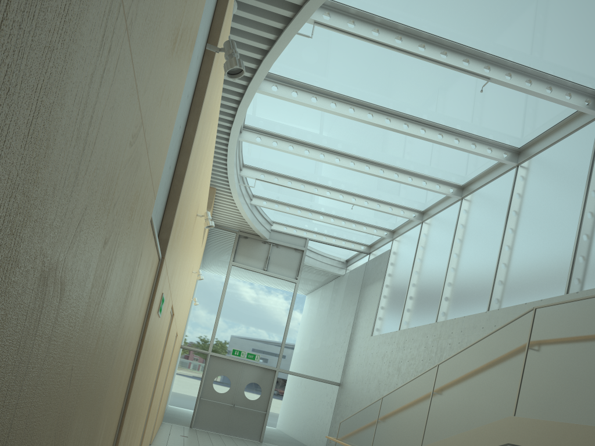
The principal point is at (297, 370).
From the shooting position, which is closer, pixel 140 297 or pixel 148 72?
pixel 148 72

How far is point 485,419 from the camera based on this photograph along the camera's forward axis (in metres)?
4.78

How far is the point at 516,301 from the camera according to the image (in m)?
7.36

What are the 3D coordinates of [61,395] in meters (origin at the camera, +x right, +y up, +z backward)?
(-0.61, -0.06, -1.28)

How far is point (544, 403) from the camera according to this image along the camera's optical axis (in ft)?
13.3

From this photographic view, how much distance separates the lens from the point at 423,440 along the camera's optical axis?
5845 mm

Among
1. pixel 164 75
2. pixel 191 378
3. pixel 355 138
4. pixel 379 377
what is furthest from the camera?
pixel 191 378

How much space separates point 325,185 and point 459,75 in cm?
465

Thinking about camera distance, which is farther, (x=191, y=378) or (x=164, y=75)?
(x=191, y=378)

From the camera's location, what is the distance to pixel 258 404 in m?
14.1

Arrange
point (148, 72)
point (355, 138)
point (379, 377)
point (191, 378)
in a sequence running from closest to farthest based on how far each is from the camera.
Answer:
point (148, 72) → point (355, 138) → point (379, 377) → point (191, 378)

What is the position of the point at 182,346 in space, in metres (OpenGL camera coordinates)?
(-3.15, 0.67, -13.56)

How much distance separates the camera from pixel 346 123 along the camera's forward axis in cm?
821

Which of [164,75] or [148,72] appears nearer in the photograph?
[148,72]

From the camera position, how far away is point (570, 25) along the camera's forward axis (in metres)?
5.41

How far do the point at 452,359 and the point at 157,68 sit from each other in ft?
15.6

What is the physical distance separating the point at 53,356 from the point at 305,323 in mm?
13361

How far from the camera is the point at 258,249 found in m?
14.1

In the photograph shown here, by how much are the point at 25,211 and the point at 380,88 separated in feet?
24.8

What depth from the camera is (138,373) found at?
127 inches

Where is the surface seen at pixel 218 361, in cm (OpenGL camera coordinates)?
(-223, 26, -1385)

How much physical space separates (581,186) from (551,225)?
62cm

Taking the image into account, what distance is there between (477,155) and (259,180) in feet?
14.8
